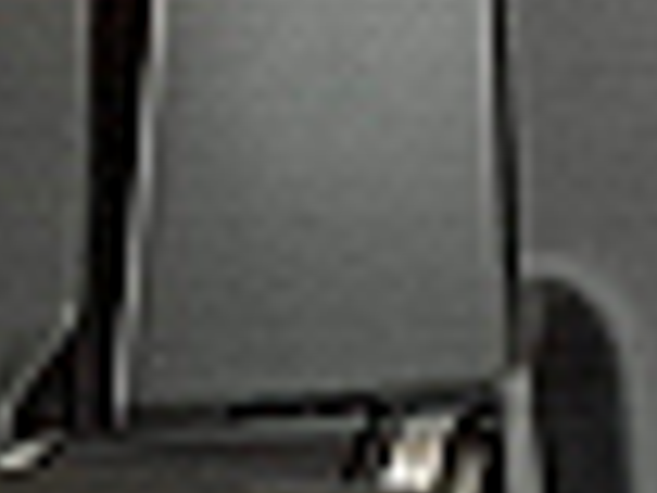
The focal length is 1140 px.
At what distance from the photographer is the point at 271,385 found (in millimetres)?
472

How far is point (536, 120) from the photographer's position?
0.43m

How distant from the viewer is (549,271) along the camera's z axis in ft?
1.35

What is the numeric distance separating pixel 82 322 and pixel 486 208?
17.7 cm

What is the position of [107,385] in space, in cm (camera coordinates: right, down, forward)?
(-9.4, 6.0, 48.7)

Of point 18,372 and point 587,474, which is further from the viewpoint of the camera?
point 18,372

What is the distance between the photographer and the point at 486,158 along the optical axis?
0.47 m

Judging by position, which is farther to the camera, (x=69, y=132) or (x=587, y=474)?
(x=69, y=132)

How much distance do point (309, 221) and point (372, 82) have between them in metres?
0.07

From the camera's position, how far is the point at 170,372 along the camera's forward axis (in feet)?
1.61

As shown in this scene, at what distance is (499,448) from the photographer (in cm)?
35.3

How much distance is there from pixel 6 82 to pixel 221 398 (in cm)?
18.1

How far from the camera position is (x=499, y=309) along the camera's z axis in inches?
17.50

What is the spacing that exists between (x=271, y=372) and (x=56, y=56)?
17.7 centimetres

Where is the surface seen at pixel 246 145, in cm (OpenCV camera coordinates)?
(-3.6, -4.5, 51.1)

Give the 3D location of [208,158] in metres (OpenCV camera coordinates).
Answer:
(-0.054, -0.039, 0.517)

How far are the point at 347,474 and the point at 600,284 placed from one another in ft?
0.41

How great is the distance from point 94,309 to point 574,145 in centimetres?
21.3

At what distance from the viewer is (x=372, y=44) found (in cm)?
50.3

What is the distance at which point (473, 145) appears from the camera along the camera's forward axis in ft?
1.54
